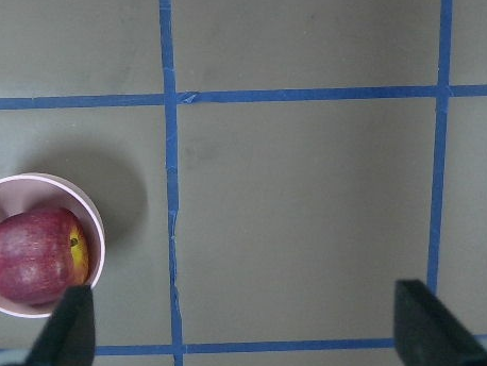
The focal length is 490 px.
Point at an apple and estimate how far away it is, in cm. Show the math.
Location: (37, 250)
Endpoints: (25, 213), (47, 301)
Apparent size = sqrt((47 - 25)^2 + (301 - 213)^2) = 91 px
Physical size ≈ 6.9 cm
Depth = focal length * physical size / apparent size = 490 * 6.9 / 91 = 37.2 cm
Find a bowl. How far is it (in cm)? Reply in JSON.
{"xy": [12, 195], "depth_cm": 42.6}
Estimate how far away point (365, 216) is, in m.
0.439
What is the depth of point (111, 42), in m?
0.413
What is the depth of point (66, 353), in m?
0.116
